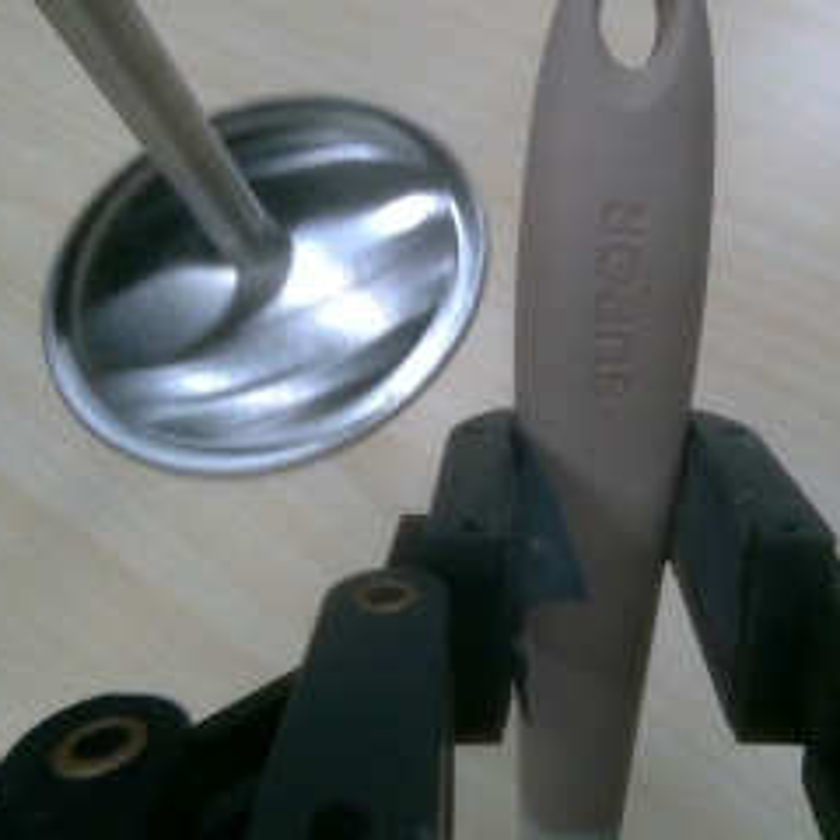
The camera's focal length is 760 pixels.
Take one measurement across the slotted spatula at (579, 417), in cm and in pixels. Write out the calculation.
True size ≈ 2.1 cm
Endpoints: (517, 413), (688, 425)
Size in pixels = √((688 − 517)² + (425 − 413)²) = 171 px
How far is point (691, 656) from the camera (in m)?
0.195
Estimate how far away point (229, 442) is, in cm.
22.7
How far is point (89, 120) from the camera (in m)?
0.290
